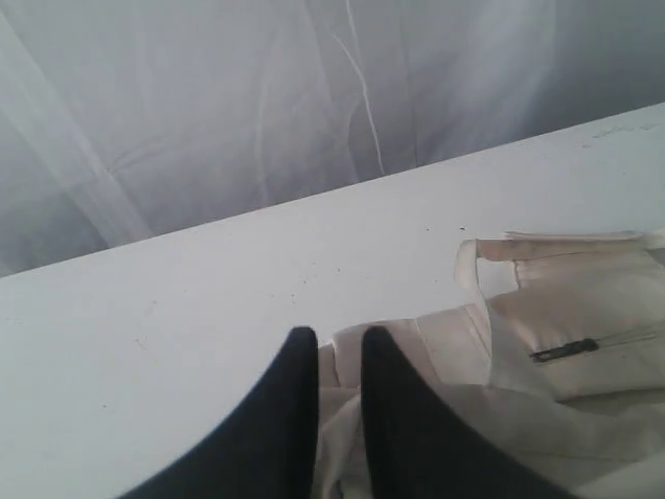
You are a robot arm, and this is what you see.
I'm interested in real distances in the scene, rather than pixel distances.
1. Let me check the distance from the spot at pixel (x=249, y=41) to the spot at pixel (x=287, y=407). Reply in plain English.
That's roughly 503 millimetres.
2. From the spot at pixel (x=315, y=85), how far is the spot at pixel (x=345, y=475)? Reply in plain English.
Roughly 429 millimetres.
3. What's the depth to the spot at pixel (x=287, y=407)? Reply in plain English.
Somewhere near 83 millimetres.
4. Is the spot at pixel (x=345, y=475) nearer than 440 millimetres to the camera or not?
Yep.
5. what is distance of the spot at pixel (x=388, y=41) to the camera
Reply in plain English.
Maybe 541 millimetres.
